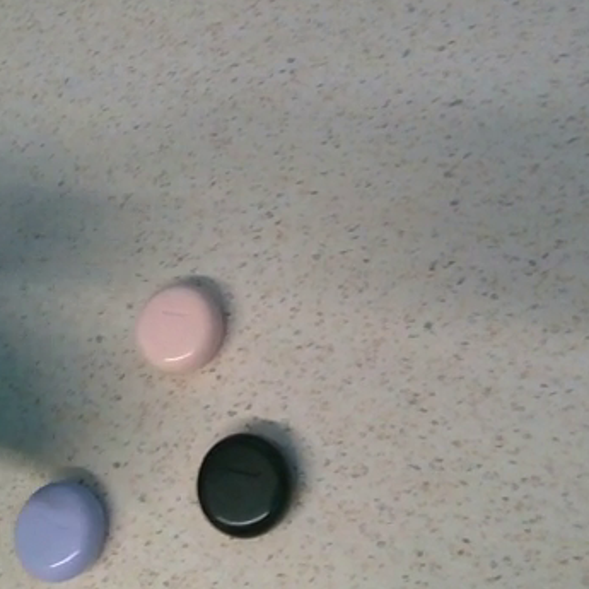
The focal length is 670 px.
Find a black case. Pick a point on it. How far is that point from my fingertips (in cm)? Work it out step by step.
Where the fingertips would meet: pixel (283, 523), depth ~ 9.3 cm
Black case: pixel (246, 484), depth ~ 31.6 cm
Forward = object depth - fingertip depth = 31.6 - 9.3 = 22.3 cm
Right of the fingertips ~ -1.4 cm
Down from the fingertips ~ 6.4 cm
Distance = sqrt(forward**2 + right**2 + down**2) = sqrt(22.3**2 + (-1.4)**2 + 6.4**2) = 23.2 cm
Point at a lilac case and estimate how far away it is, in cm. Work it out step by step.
Position in the image: (62, 530)
Edge pixels: (61, 480), (61, 581)
Apparent size = 581 - 480 = 101 px
True size ~ 4.9 cm
Distance from the camera = focal length * true size / apparent size = 670 * 4.9 / 101 = 32.5 cm
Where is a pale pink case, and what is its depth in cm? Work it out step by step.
Position in the image: (181, 326)
Edge pixels: (135, 325), (227, 325)
Apparent size = 227 - 135 = 92 px
True size ~ 5.1 cm
Distance from the camera = focal length * true size / apparent size = 670 * 5.1 / 92 = 37.1 cm
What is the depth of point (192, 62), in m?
0.444
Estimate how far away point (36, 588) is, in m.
0.351
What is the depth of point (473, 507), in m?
0.297
